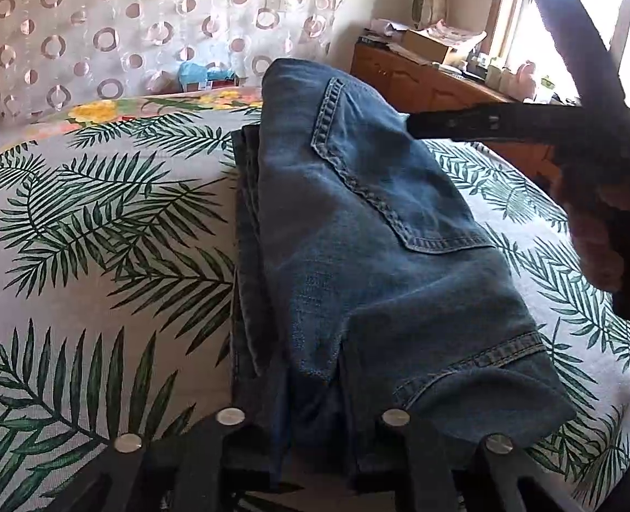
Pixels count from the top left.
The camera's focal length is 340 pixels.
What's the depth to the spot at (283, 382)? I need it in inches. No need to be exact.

4 in.

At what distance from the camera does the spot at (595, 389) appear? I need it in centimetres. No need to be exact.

15 cm.

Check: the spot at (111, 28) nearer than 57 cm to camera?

No.

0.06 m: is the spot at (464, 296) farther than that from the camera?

Yes.

